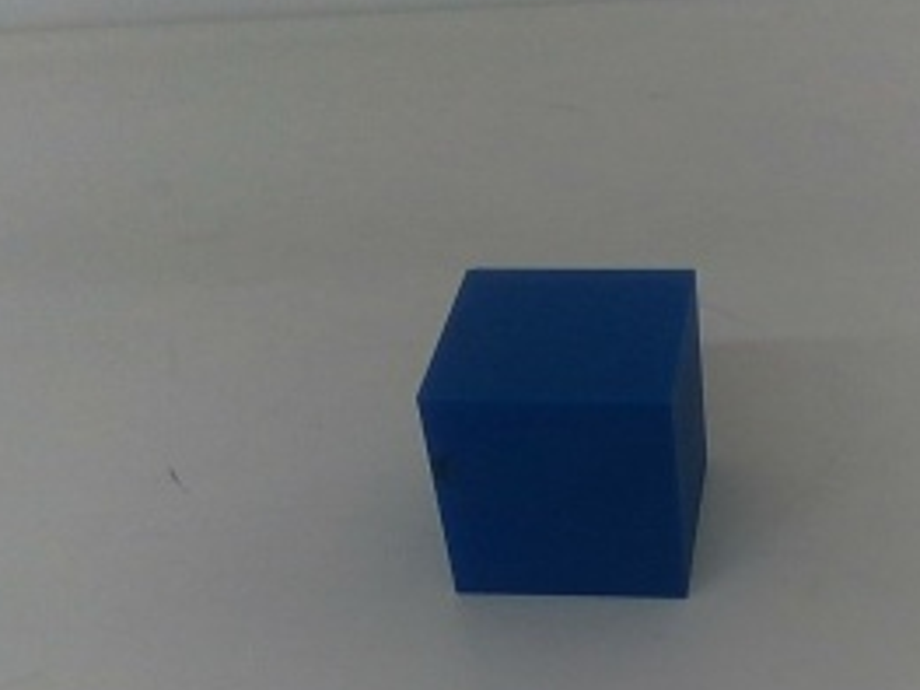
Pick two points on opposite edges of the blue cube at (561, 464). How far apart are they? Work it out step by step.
Real size ≈ 6.9 cm
Edges: (561, 271), (561, 593)
Size in pixels = 593 - 271 = 322 px
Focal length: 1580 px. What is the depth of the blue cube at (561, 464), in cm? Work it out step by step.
Depth = focal length * real size / size in pixels = 1580 * 6.9 / 322 = 33.9 cm
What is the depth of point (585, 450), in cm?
31.3
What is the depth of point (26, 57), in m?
0.610
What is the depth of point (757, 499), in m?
0.359
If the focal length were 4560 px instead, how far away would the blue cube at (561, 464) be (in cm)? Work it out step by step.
Depth = focal length * real size / size in pixels = 4560 * 6.9 / 322 = 97.7 cm
